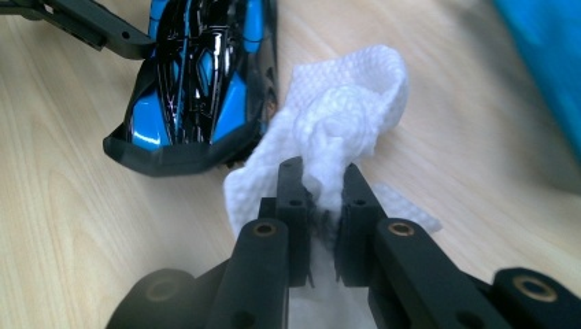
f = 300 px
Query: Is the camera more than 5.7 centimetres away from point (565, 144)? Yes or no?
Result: yes
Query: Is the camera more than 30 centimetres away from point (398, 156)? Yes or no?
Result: no
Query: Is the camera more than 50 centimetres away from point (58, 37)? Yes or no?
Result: no
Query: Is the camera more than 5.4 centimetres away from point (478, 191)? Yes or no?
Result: yes
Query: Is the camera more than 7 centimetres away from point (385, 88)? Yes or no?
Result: yes
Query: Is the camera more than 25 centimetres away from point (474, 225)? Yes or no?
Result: no
